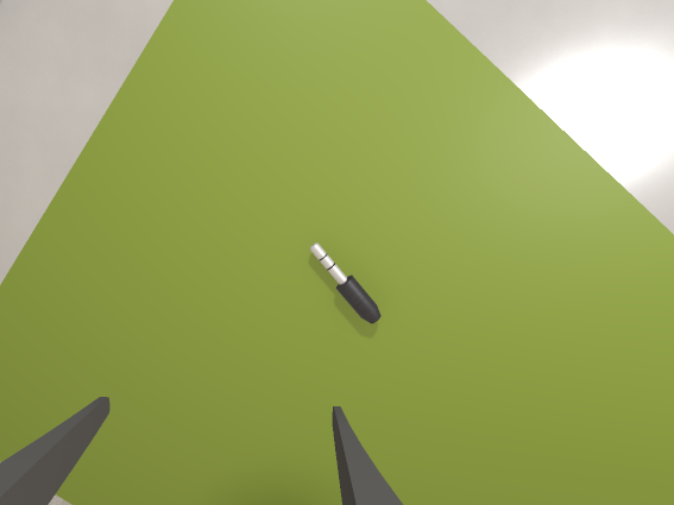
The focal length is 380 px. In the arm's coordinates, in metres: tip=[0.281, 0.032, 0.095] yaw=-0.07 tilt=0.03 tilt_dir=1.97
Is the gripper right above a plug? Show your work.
Plug: at (348, 288)
Where the gripper would land: (259, 302)
Gap right in the image ≈ 0.055 m
Gap up in the image ≈ 0.016 m
Image right, in the arm's axes = (cos(yaw), sin(yaw)) = (cos(-0.07), sin(-0.07)) = (0.998, -0.070)
Image up, in the arm's axes = (-sin(yaw), cos(yaw)) = (0.070, 0.998)
Move = gap right × image right + gap up × image up = 0.055 × (0.998, -0.070) + 0.016 × (0.070, 0.998) = (0.056, 0.012) m
New position = tip + move = (0.281, 0.032) + (0.056, 0.012) = (0.337, 0.044) m
Distance to move = √(0.056² + 0.012²) = 0.057 m
Lined up (within 0.02 m)? 0.057 ≥ 0.02, so no
